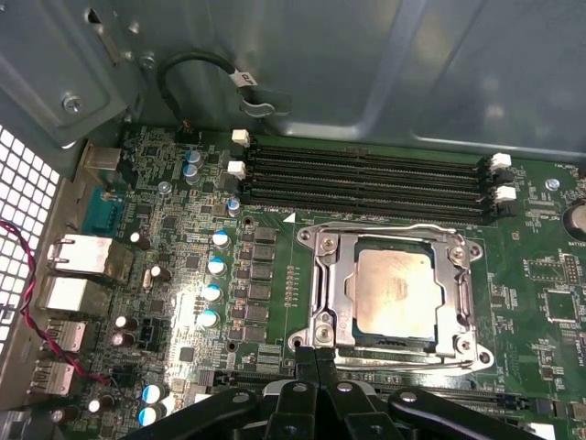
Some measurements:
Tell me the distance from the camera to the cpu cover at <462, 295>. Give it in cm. 18.5 cm
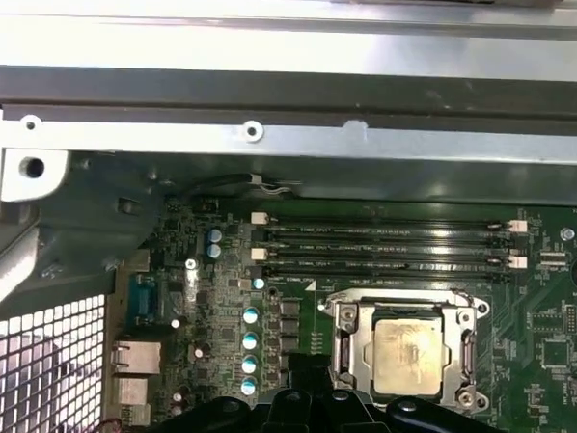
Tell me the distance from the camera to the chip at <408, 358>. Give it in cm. 22.0 cm
